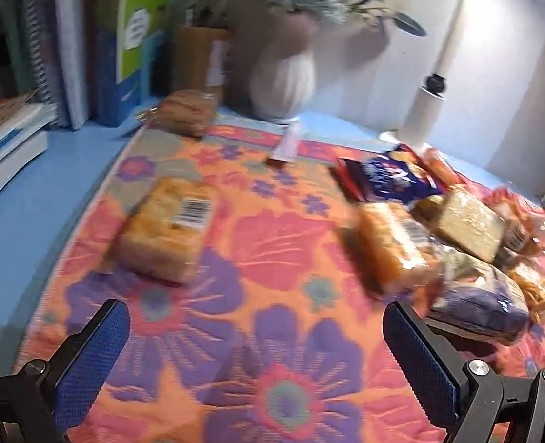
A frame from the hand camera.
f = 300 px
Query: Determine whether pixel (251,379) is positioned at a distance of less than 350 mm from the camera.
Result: Yep
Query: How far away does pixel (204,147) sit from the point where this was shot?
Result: About 310 mm
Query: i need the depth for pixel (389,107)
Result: About 486 mm
